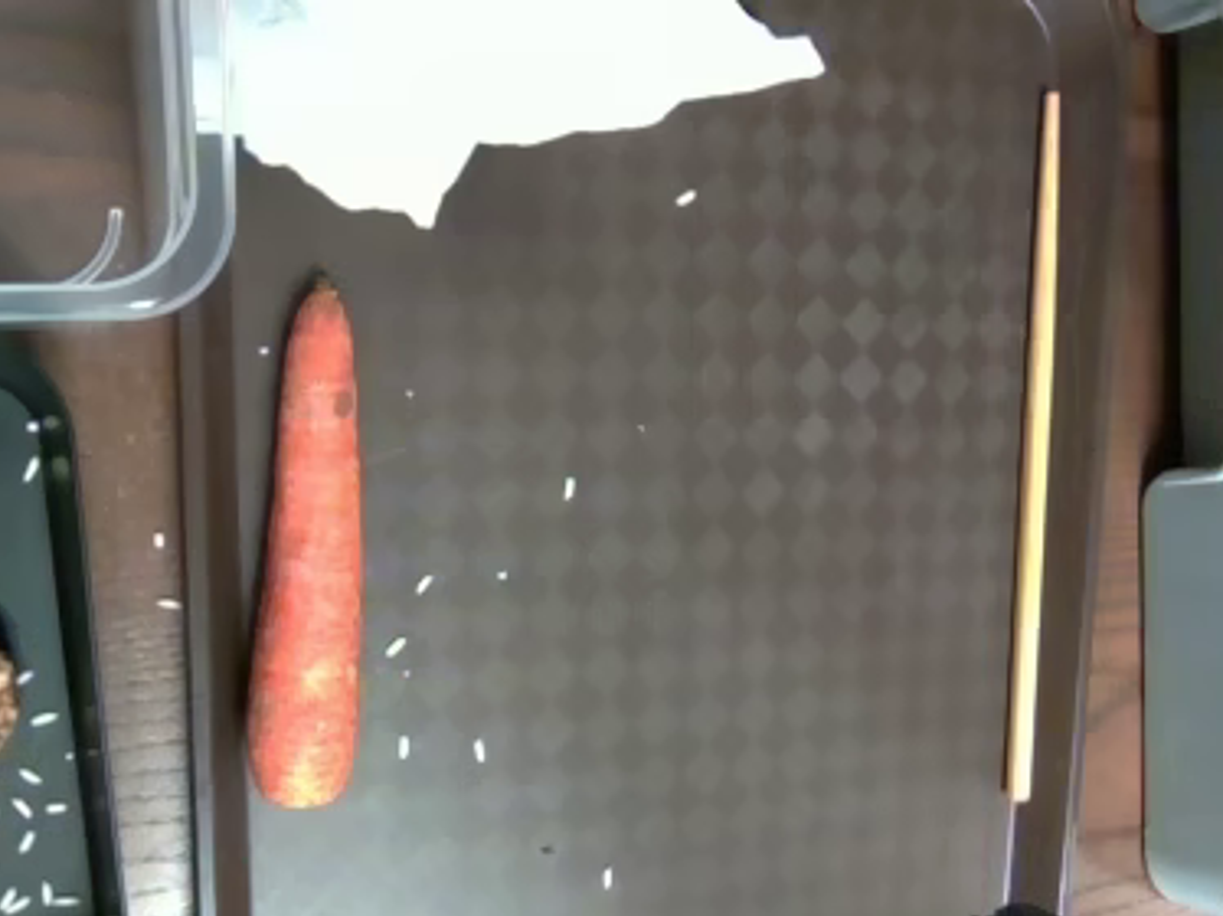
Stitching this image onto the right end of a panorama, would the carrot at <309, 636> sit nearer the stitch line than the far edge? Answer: yes
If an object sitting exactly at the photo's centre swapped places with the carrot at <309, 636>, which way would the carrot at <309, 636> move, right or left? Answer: right
